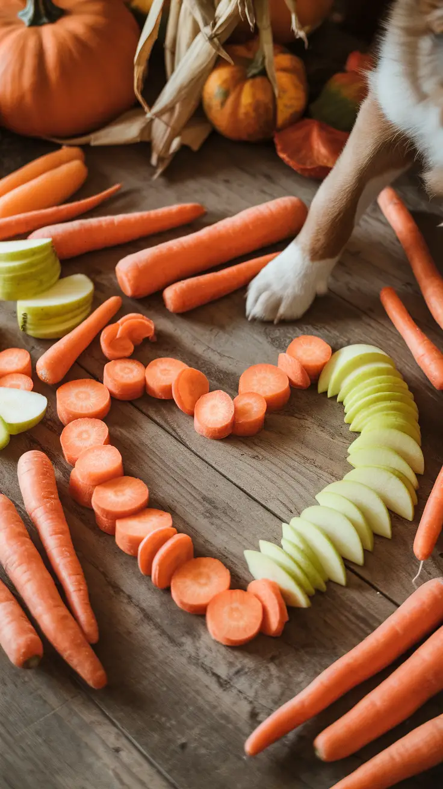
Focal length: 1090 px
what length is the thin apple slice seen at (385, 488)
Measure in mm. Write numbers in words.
Fifty-two millimetres.
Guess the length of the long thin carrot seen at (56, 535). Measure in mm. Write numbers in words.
One hundred thirty-nine millimetres.
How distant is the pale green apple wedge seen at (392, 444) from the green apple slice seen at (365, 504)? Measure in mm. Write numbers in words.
Fifty-eight millimetres.
